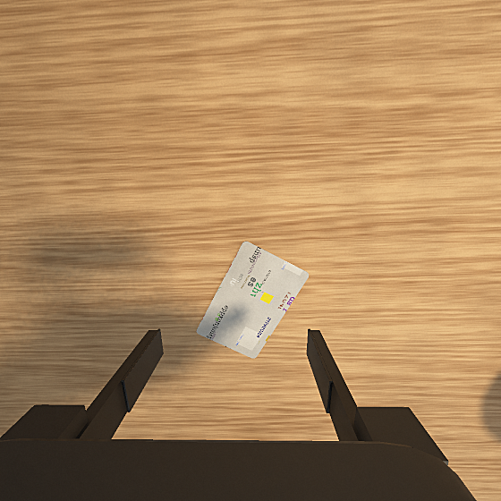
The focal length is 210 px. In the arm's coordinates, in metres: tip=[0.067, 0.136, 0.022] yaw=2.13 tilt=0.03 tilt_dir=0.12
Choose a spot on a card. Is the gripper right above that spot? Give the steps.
Card: at (251, 300)
Where the gripper would land: (241, 288)
Gap right in the image ≈ 0.008 m
Gap up in the image ≈ -0.011 m
Image right, in the arm's axes = (cos(yaw), sin(yaw)) = (cos(2.13), sin(2.13)) = (-0.531, 0.848)
Image up, in the arm's axes = (-sin(yaw), cos(yaw)) = (-0.848, -0.531)
Move = gap right * image right + gap up * image up = 0.008 * (-0.531, 0.848) + (-0.011) * (-0.848, -0.531) = (0.005, 0.013) m
Goal = tip + move = (0.067, 0.136) + (0.005, 0.013) = (0.072, 0.149) m
Length of the move = sqrt(0.005^2 + 0.013^2) = 0.014 m
Lined up (within 0.02 m)? 0.014 < 0.02, so yes
